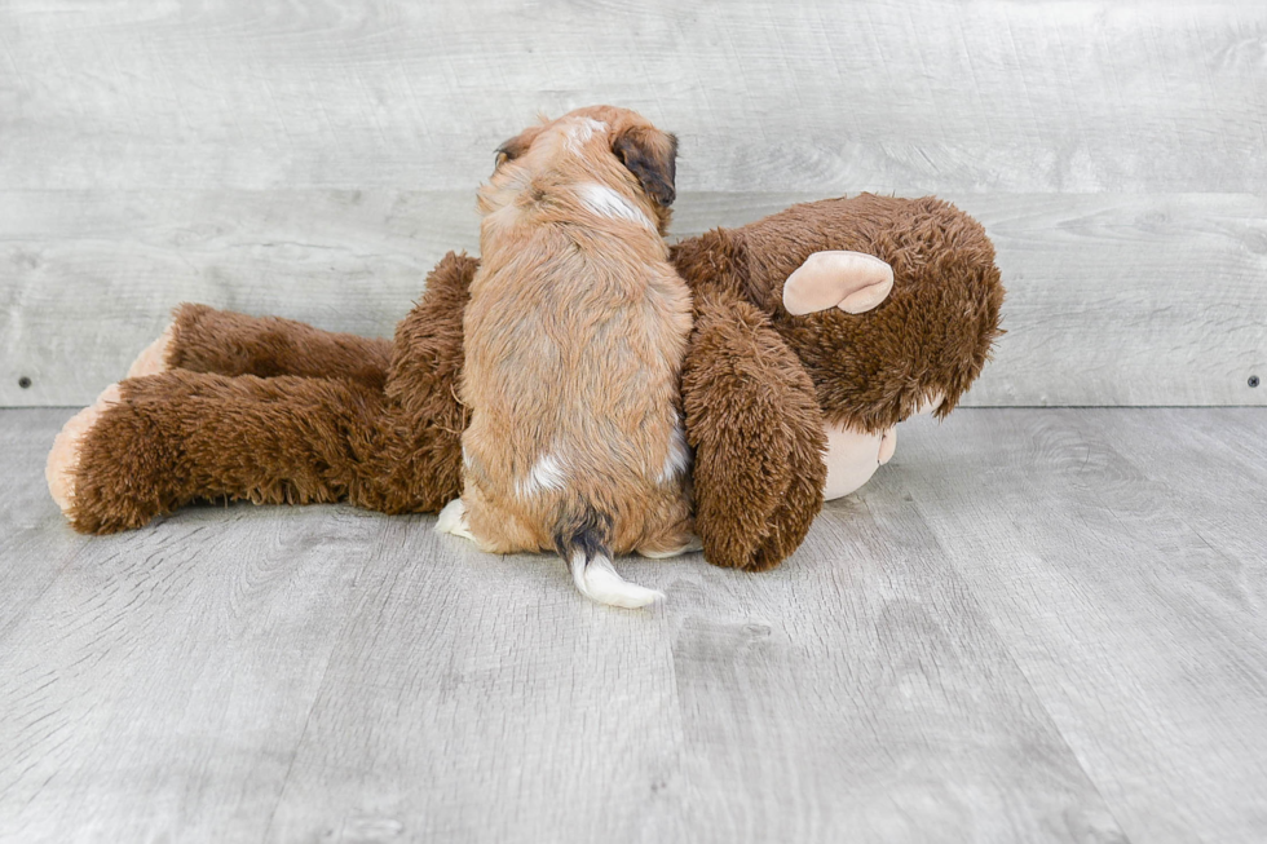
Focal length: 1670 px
Could a parallel gripper set to 2 in close around the puppy seen at (577, 354)?
Answer:
No
Would the brown teddy bear seen at (402, 420) make it through a 3.6 in-wide passage?
Answer:
No
In the real world, how long is the brown teddy bear seen at (402, 420) (inches)?
Answer:
19.8 in
What's the distance from my viewpoint to the puppy seen at (577, 354) (inches)?
Answer:
32.2 in
